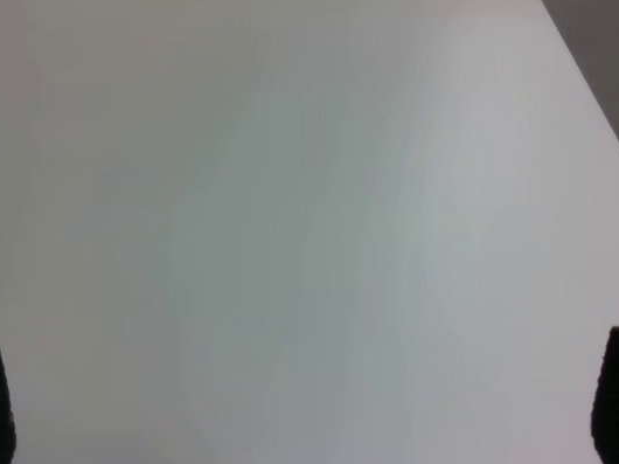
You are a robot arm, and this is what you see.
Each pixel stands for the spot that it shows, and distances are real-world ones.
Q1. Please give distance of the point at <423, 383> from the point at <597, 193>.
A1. 6.5 inches.

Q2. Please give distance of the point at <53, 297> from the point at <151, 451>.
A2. 4.0 inches.

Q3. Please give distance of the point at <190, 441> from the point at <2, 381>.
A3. 8.7 inches.

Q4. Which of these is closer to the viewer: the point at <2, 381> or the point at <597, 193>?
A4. The point at <2, 381>.

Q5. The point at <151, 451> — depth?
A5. 12.5 inches.

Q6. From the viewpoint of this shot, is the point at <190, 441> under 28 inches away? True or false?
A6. True.

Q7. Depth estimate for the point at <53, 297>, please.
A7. 14.3 inches.

